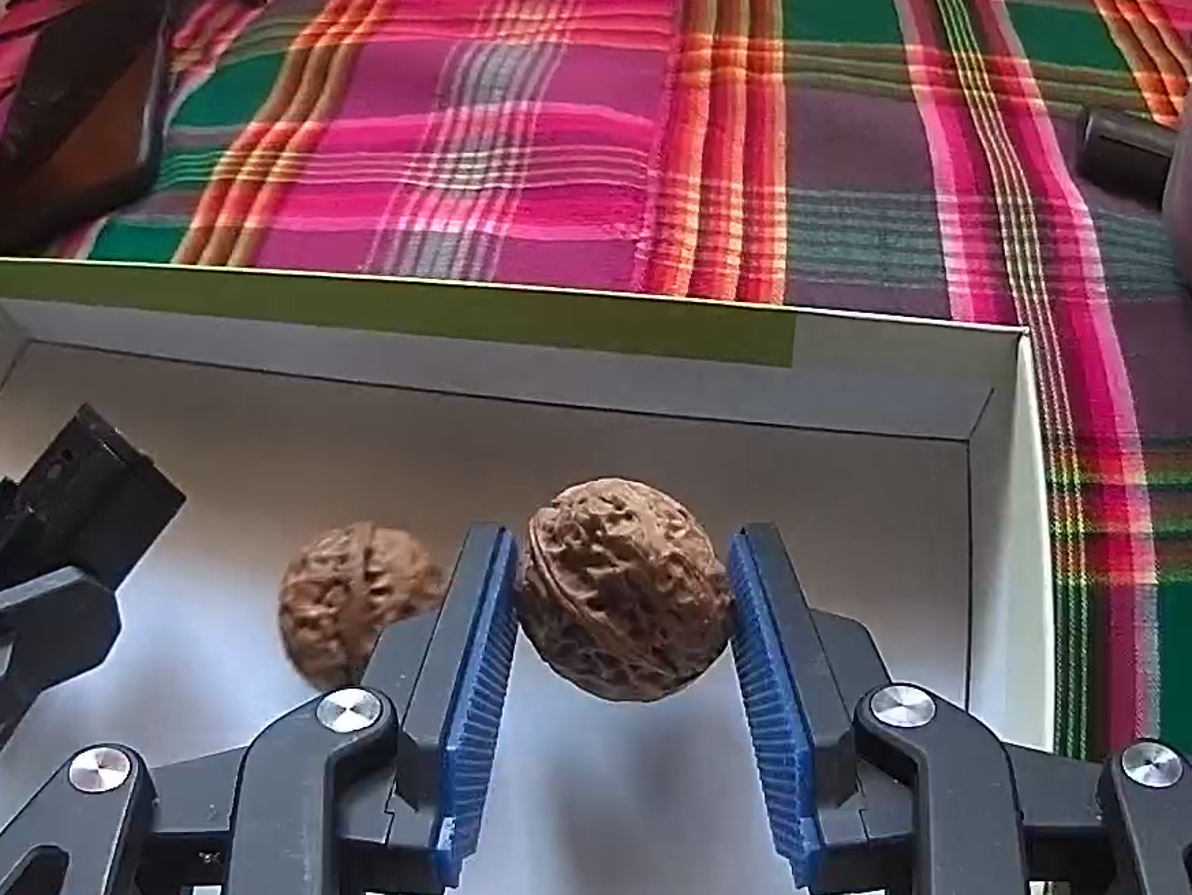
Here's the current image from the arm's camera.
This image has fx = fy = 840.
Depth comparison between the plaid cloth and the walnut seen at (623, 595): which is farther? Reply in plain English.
Farther: the plaid cloth
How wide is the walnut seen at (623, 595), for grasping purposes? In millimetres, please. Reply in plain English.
Roughly 28 mm.
